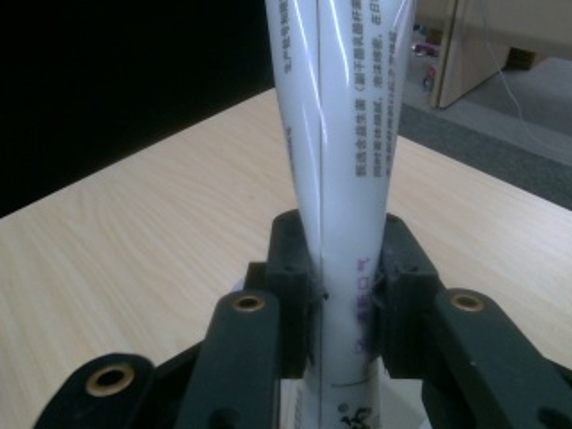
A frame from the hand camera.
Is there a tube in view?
Yes.
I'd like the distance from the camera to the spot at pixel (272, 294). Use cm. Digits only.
7.2
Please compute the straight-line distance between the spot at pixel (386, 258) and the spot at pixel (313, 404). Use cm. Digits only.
3.8
